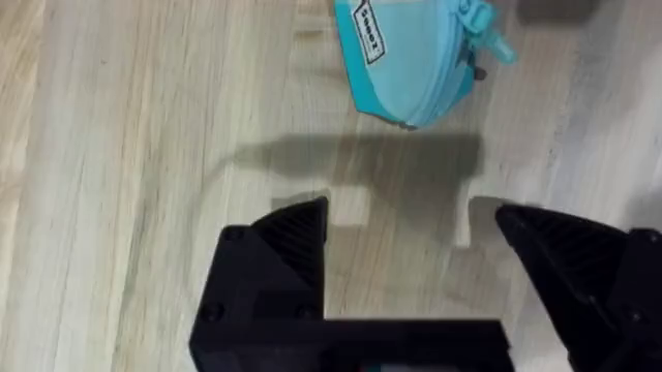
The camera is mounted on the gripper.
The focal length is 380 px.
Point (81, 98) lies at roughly 274 mm from the camera.
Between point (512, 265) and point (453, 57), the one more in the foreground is point (453, 57).
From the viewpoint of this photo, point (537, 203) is 252 mm away.
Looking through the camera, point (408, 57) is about 192 mm away.
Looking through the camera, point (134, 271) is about 279 mm away.
